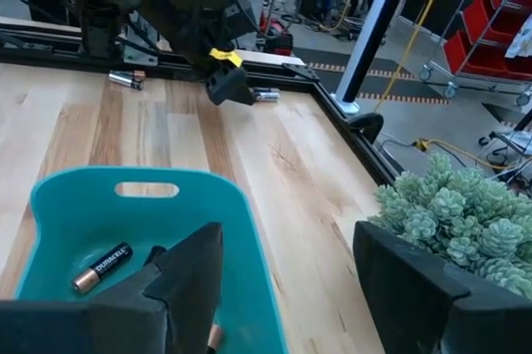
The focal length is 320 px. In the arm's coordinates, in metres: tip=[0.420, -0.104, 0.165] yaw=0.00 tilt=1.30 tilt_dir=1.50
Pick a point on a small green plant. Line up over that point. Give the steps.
Small green plant: at (460, 224)
Spot straight below the gripper: below the picture
Offset right in the picture ≈ 0.139 m
Offset up in the picture ≈ 0.079 m
Picture right, in the arm's axes = (cos(yaw), sin(yaw)) = (cos(0.00), sin(0.00)) = (1.000, 0.000)
Picture up, in the arm's axes = (-sin(yaw), cos(yaw)) = (0.000, 1.000)
Move = offset right × picture right + offset up × picture up = 0.139 × (1.000, 0.000) + 0.079 × (0.000, 1.000) = (0.139, 0.079) m
New position = tip + move = (0.420, -0.104) + (0.139, 0.079) = (0.559, -0.025) m
Length of the move = √(0.139² + 0.079²) = 0.160 m
Lined up to begin with (within 0.02 m)? 0.160 ≥ 0.02, so no
